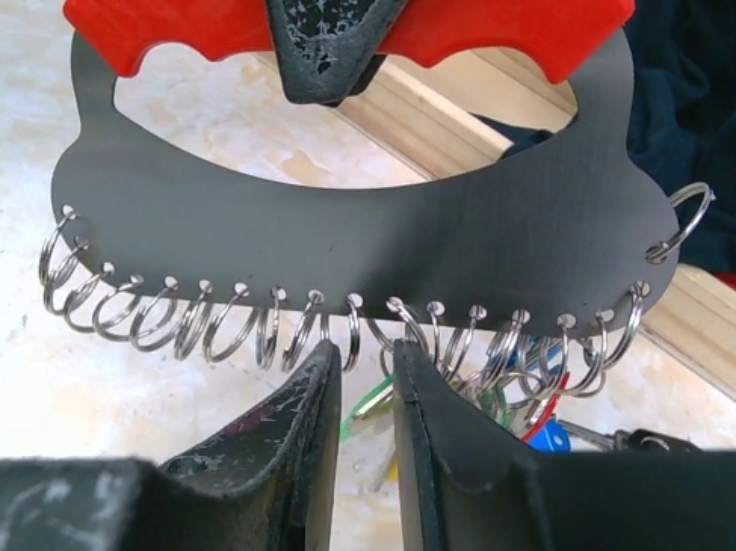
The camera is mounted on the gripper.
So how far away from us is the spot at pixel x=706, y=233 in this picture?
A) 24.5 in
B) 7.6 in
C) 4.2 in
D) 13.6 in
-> D
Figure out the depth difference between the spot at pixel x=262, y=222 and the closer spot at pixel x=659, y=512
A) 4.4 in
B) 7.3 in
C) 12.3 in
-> A
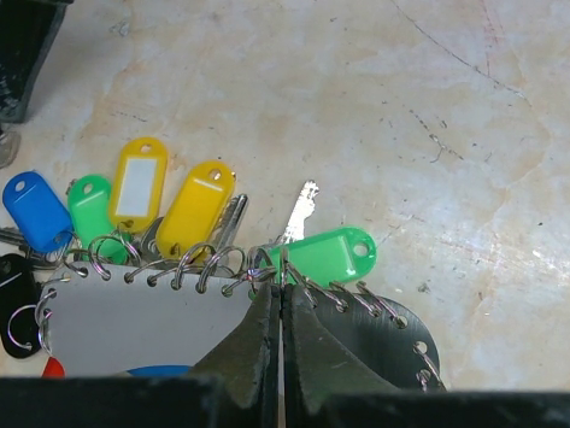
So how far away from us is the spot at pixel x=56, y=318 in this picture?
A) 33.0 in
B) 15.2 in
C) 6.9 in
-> C
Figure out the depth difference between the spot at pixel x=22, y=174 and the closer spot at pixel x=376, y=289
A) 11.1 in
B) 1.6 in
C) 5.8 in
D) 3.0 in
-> B
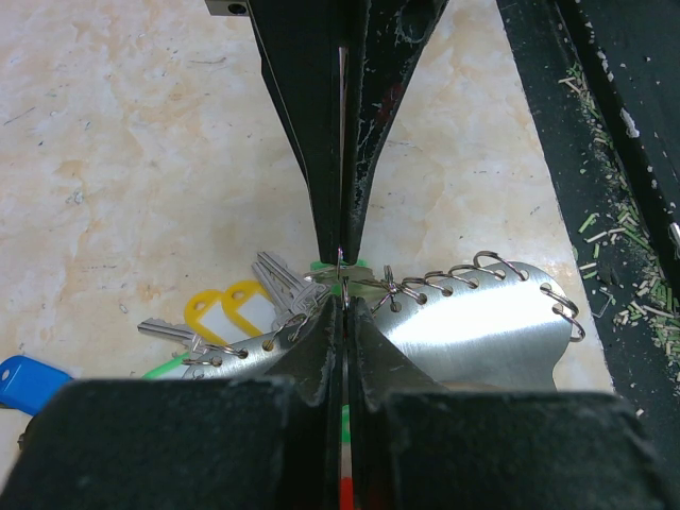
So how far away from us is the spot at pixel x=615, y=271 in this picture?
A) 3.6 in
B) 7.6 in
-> B
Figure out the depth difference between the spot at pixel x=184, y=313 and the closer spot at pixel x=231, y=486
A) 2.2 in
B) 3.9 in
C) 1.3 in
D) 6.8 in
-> D
